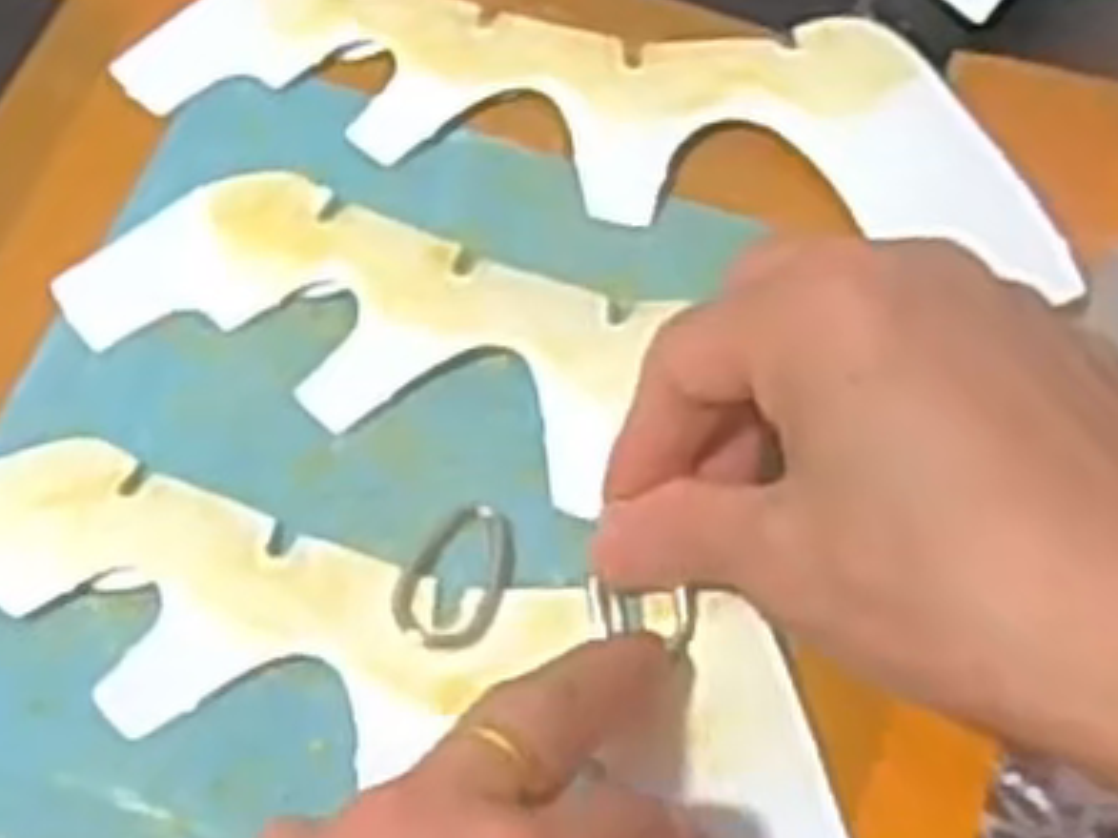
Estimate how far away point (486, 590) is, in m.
0.406
